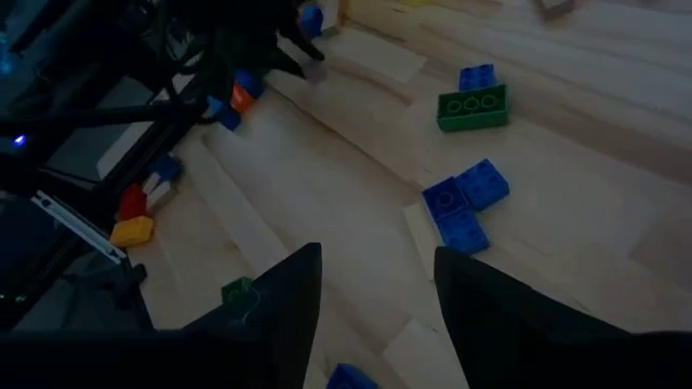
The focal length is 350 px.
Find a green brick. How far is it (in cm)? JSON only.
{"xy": [471, 109], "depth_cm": 33.1}
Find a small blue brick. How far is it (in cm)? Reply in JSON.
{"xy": [443, 196], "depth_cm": 30.9}
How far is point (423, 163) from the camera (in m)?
0.357
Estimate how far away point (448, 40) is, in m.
0.411
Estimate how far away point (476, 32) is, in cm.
39.7
